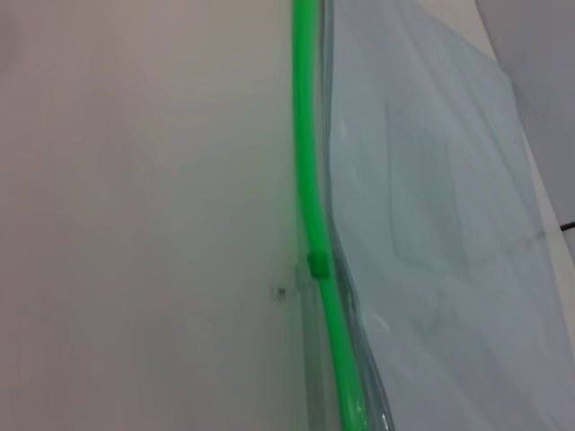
Would the surface at 70,326 be farther from the viewpoint than the zipper at pixel 309,179? True or false? false
distance from camera to the bag at pixel 430,225? roughly 0.318 meters
Tell me how far into the scene the surface at 263,13 sits, measured from the camera. roughly 0.285 meters
The surface at 381,83 vs the surface at 363,321: how much deeper into the scene is the first? roughly 0.079 meters
Estimate how far from the lens the surface at 318,114 is. roughly 0.285 meters
Depth estimate for the surface at 27,196, please. roughly 0.178 meters
Distance of the surface at 199,225 from the lens? roughly 0.215 meters
